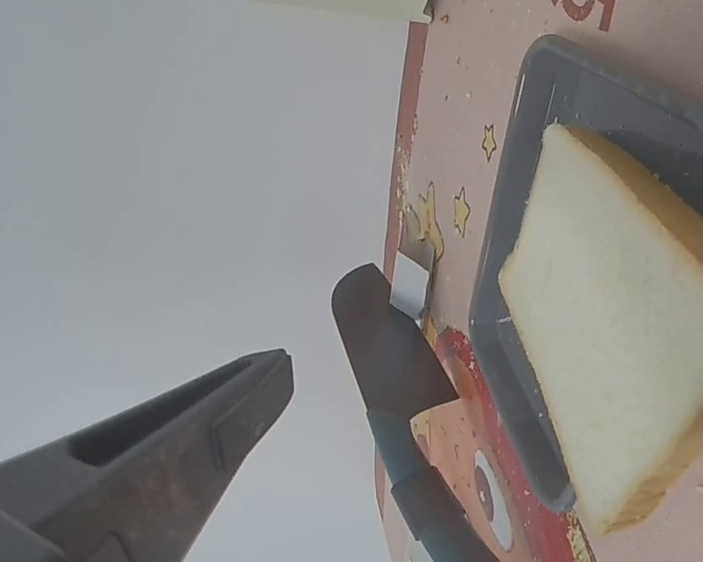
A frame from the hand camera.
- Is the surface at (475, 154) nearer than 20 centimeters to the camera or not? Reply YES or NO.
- NO.
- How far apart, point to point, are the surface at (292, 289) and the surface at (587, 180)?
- The distance from the surface at (292, 289) to the surface at (587, 180) is 56.6 centimeters.
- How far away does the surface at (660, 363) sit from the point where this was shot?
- The camera is separated from the surface at (660, 363) by 7.0 centimeters.
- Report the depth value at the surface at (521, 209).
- Relative to the camera, the surface at (521, 209) sits at a depth of 17.5 centimeters.
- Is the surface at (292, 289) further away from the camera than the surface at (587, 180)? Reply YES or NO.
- YES.
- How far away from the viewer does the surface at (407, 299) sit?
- Looking through the camera, the surface at (407, 299) is about 36.3 centimeters away.
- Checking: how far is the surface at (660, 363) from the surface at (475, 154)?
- The Euclidean distance from the surface at (660, 363) to the surface at (475, 154) measures 19.3 centimeters.
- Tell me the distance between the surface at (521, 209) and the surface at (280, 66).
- Between the surface at (521, 209) and the surface at (280, 66), the distance is 36.8 centimeters.
